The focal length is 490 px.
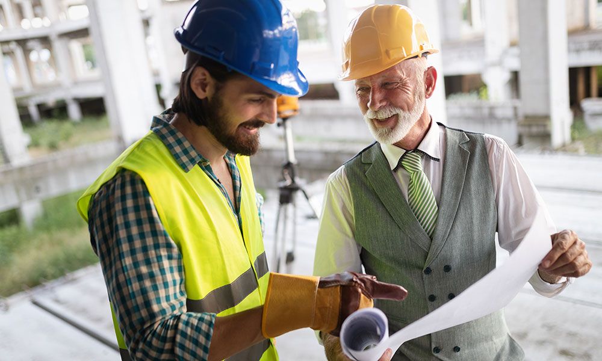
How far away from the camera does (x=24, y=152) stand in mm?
11672

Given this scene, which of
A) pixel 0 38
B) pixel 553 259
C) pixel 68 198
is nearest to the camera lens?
pixel 553 259

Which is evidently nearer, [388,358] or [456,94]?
[388,358]

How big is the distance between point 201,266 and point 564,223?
369cm

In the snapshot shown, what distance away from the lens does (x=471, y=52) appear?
46.5 feet

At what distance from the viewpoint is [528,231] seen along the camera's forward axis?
1.18 metres

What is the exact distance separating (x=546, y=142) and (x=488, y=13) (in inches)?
298

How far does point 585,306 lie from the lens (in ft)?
9.55

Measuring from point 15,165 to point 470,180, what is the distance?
465 inches

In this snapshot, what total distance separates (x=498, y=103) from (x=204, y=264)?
9589 mm

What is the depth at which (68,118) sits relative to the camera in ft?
75.6

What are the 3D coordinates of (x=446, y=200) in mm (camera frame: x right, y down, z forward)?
(419, 56, 1414)

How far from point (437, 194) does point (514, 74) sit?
14.4m

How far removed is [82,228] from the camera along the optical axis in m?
12.0

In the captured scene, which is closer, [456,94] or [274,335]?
[274,335]

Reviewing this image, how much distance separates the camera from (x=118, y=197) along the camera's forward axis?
1.07m

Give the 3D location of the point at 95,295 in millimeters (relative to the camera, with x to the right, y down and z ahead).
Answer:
(-1673, 938, 4008)

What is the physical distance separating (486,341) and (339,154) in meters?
8.16

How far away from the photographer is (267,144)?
12.1m

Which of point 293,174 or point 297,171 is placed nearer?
point 293,174

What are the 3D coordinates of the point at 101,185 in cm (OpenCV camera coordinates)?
(-45, 1, 112)

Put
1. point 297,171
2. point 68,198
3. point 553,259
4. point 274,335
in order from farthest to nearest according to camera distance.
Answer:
point 68,198 → point 297,171 → point 553,259 → point 274,335

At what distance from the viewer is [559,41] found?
7074mm
